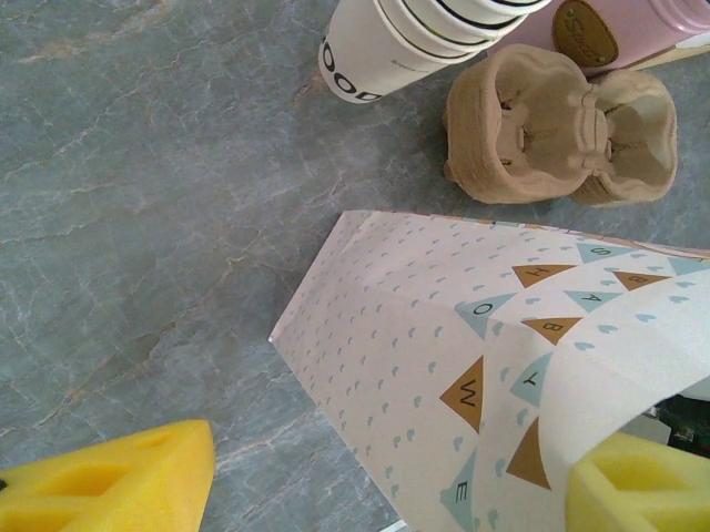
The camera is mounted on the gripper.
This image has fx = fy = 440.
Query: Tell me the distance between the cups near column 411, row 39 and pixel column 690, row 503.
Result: approximately 22.8 cm
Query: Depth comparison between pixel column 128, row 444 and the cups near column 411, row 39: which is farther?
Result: the cups near column 411, row 39
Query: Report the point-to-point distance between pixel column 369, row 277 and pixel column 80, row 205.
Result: approximately 19.2 cm
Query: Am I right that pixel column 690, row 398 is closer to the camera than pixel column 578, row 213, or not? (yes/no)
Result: yes
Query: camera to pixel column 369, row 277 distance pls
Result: approximately 19.8 cm
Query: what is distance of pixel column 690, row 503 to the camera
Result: approximately 5.7 cm
